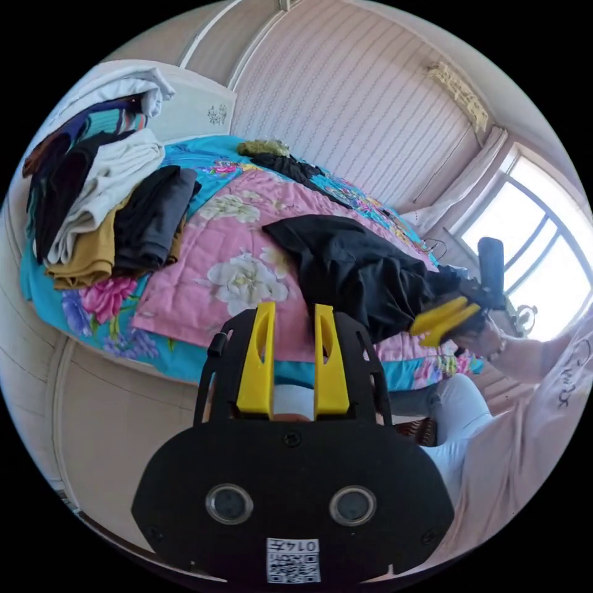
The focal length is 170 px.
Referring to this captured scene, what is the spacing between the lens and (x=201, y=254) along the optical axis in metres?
0.303

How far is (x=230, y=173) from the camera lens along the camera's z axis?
0.649m

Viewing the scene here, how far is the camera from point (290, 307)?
13.08 inches

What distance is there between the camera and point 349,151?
1595 millimetres

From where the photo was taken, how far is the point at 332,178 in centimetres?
150.7

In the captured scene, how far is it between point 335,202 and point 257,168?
50.5 cm

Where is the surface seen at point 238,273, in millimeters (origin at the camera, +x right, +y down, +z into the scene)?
(-116, -55, 315)

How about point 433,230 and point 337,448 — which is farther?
point 433,230

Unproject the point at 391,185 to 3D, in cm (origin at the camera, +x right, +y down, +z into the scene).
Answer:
(129.4, -164.4, 192.2)

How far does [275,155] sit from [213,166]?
1.927 feet

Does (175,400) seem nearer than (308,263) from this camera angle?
No

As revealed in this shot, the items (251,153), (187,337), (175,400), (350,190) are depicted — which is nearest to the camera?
(187,337)

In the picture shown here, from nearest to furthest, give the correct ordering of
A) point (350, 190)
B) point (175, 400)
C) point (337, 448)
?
1. point (337, 448)
2. point (175, 400)
3. point (350, 190)

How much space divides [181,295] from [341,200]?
46.50 inches

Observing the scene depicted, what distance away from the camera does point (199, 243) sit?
31.3 centimetres

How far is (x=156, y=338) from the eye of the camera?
0.222 metres

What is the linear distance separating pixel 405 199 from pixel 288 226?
2.673m

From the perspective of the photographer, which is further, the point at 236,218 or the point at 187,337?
the point at 236,218

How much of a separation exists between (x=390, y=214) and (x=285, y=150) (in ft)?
3.933

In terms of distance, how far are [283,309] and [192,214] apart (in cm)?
35.2

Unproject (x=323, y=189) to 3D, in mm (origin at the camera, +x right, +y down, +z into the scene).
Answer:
(157, -742, 1005)

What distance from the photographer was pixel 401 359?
422 mm

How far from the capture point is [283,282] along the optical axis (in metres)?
0.351
